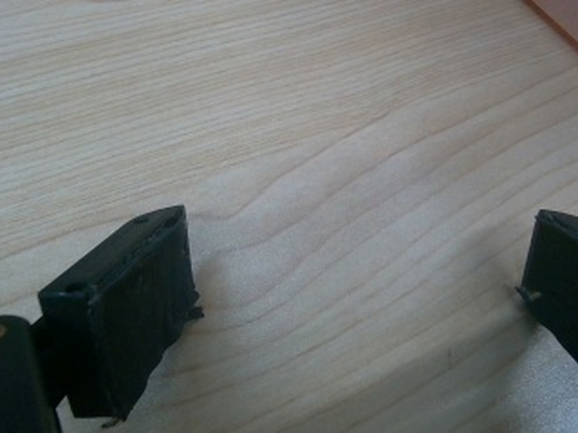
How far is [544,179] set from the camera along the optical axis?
0.487 ft

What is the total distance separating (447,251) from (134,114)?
13.3 centimetres

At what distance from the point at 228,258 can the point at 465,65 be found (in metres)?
0.134

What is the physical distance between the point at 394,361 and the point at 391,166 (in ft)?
0.237

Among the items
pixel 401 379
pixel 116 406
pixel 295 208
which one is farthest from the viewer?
pixel 295 208

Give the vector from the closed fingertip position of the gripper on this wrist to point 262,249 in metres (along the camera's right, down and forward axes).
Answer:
(-0.029, 0.005, 0.029)

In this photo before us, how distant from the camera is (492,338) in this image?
0.127 metres

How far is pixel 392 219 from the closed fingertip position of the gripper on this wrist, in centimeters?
3.8

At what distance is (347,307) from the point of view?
0.132m

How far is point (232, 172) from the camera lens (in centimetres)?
15.2

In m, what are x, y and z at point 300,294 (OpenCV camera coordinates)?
(0.004, 0.027, 0.134)

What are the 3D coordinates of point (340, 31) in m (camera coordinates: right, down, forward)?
(0.024, -0.086, 0.178)

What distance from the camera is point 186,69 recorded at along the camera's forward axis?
171 millimetres

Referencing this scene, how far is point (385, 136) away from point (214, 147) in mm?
69

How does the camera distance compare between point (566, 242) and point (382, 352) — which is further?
point (382, 352)

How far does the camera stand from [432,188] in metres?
0.147

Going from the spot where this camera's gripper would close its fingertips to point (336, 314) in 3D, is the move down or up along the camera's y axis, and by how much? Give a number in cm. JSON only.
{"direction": "down", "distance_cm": 2.7}

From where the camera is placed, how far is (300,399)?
0.122 m

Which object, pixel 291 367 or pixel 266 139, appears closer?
pixel 291 367

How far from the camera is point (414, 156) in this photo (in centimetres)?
15.3

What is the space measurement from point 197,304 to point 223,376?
25 mm

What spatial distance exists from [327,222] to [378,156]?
3.5 centimetres

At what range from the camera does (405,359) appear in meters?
0.125

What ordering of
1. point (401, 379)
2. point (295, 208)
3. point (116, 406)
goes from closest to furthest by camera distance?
point (116, 406)
point (401, 379)
point (295, 208)

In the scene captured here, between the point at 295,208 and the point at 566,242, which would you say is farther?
the point at 295,208

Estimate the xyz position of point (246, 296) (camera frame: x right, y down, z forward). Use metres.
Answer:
(-0.014, 0.027, 0.134)

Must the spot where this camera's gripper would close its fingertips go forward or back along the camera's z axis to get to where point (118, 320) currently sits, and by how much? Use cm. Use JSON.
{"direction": "back", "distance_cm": 4.1}
